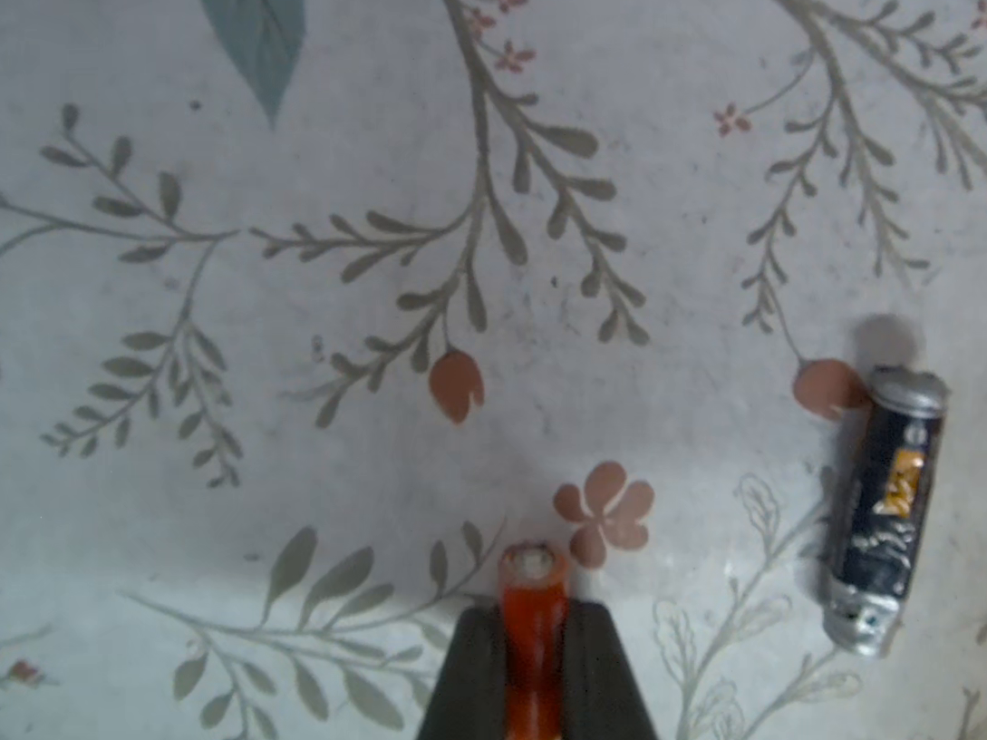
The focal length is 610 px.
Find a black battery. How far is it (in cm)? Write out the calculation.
Position in the image: (881, 508)
Opposite edges: (850, 650), (910, 368)
Size in the image = √((910 - 850)² + (650 - 368)²) = 288 px
True size ≈ 4.3 cm
Depth = focal length × true size / size in the image = 610 × 4.3 / 288 = 9.1 cm
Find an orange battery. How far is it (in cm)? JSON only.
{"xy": [533, 658], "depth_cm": 9.0}
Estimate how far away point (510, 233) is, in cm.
8.5
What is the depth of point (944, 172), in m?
0.084
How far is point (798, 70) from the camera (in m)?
0.081
